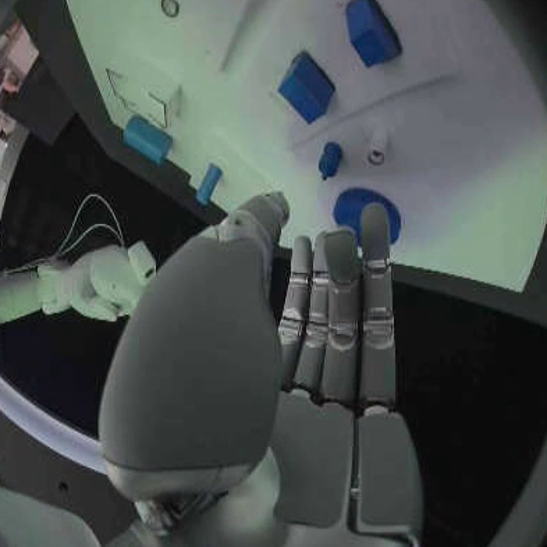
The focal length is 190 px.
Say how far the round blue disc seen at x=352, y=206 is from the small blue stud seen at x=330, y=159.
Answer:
1.7 in
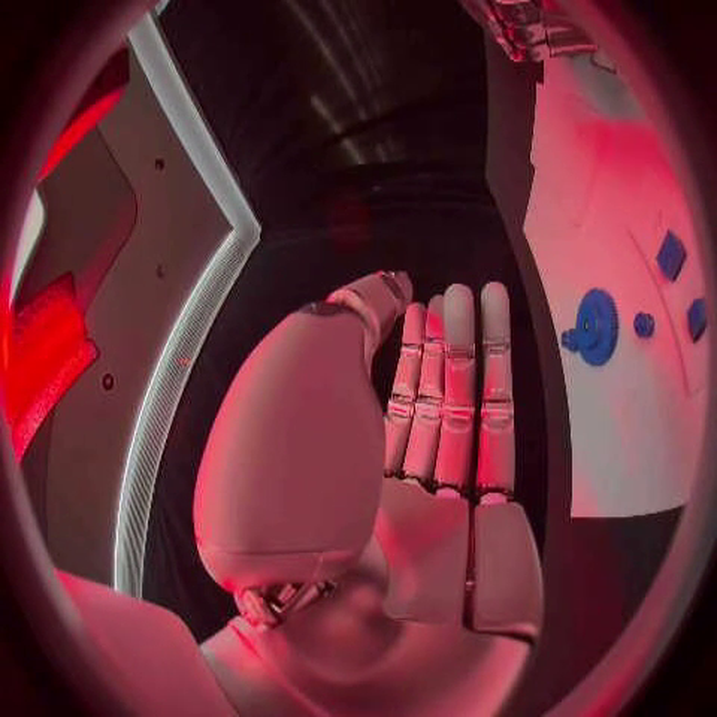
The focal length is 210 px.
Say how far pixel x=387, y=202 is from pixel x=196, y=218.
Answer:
53.3 in
